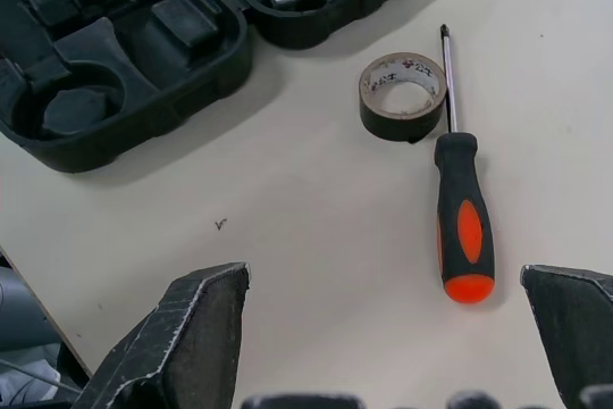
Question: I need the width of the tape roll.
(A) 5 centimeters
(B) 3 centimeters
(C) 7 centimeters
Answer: (A) 5 centimeters

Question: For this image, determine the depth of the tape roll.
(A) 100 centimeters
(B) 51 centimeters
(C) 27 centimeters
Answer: (C) 27 centimeters

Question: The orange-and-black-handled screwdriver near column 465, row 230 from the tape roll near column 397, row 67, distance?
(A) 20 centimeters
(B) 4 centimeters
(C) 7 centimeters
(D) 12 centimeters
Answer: (D) 12 centimeters

